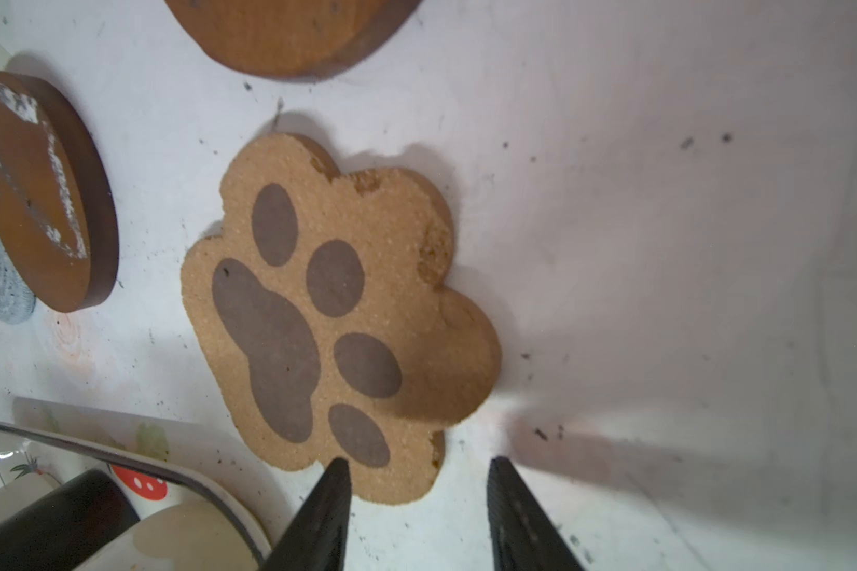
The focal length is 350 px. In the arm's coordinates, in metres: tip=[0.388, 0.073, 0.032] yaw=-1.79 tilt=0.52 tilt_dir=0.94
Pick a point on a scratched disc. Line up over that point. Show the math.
Scratched disc: pixel (46, 189)
Spot straight below the gripper: (433, 447)
Gap right in the image ≈ -0.190 m
Gap up in the image ≈ 0.068 m
Image right, in the arm's axes = (cos(yaw), sin(yaw)) = (cos(-1.79), sin(-1.79)) = (-0.217, -0.976)
Image up, in the arm's axes = (-sin(yaw), cos(yaw)) = (0.976, -0.217)
Move = gap right × image right + gap up × image up = -0.190 × (-0.217, -0.976) + 0.068 × (0.976, -0.217) = (0.108, 0.171) m
Goal = tip + move = (0.388, 0.073) + (0.108, 0.171) = (0.496, 0.244) m
Length of the move = √(0.108² + 0.171²) = 0.202 m
Already lined up (within 0.02 m)? 0.202 ≥ 0.02, so no
